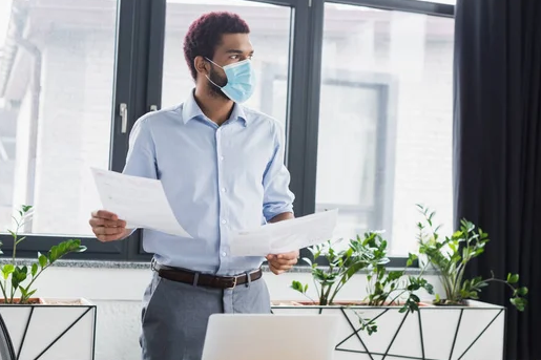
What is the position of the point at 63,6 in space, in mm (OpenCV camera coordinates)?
(-836, -700, 3286)

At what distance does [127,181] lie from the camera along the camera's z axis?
1.81m

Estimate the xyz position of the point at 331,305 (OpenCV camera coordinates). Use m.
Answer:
(0.24, 0.49, 3.17)

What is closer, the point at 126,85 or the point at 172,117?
the point at 172,117

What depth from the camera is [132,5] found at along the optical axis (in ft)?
10.9

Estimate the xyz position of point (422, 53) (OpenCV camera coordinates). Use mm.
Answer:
(733, -612, 3899)

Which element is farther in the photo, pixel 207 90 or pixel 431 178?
pixel 431 178

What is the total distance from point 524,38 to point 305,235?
2263 millimetres

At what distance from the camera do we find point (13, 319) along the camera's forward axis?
2749 millimetres

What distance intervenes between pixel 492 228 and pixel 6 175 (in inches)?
83.2

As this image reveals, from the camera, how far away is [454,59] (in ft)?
12.3

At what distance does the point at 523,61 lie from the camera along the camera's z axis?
3803 millimetres

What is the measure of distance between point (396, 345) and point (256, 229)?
4.78ft

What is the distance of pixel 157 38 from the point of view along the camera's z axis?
11.0ft

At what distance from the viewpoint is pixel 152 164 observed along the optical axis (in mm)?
2251

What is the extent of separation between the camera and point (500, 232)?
367 centimetres

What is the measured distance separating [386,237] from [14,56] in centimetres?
182

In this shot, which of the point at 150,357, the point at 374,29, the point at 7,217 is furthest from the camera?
the point at 374,29

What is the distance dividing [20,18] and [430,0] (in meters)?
1.89

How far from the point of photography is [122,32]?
3328 mm

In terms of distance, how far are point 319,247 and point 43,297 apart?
1.13 metres

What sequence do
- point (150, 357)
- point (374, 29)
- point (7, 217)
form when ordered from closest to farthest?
1. point (150, 357)
2. point (7, 217)
3. point (374, 29)
